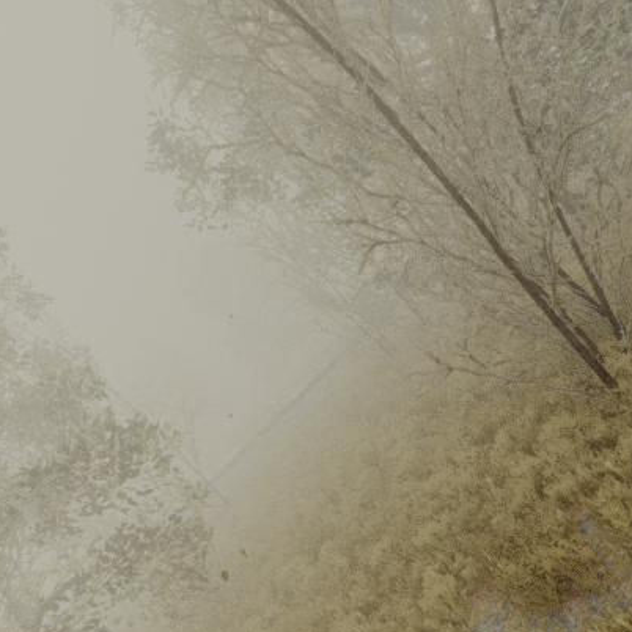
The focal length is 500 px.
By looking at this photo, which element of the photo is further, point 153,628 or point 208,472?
point 208,472

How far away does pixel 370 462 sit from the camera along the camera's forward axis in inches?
498

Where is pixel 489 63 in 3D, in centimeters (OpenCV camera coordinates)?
(199, -285, 630)

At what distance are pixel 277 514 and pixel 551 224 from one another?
1271 centimetres

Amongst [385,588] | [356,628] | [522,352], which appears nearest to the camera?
[356,628]

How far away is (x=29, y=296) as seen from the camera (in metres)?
13.7

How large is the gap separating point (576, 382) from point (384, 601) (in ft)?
15.7

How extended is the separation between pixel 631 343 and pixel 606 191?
10.2 meters

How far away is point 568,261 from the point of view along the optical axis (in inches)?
545

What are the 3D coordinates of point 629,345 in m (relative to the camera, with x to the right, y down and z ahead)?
(4.61, 0.48, 7.62)

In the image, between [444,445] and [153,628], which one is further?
[153,628]

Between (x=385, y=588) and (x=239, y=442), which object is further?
(x=239, y=442)

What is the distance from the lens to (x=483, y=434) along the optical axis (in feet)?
31.5

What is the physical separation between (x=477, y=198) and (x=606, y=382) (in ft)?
9.94

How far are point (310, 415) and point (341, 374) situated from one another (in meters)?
3.81

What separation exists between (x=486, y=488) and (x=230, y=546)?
1123 cm

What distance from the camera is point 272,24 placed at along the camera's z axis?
666 centimetres

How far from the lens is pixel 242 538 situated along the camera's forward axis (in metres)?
16.0

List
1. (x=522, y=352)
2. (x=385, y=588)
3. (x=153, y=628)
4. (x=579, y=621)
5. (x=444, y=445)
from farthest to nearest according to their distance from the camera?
(x=153, y=628) > (x=522, y=352) > (x=444, y=445) > (x=385, y=588) > (x=579, y=621)

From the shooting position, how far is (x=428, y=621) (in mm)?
5939

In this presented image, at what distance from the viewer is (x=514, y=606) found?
5361 millimetres
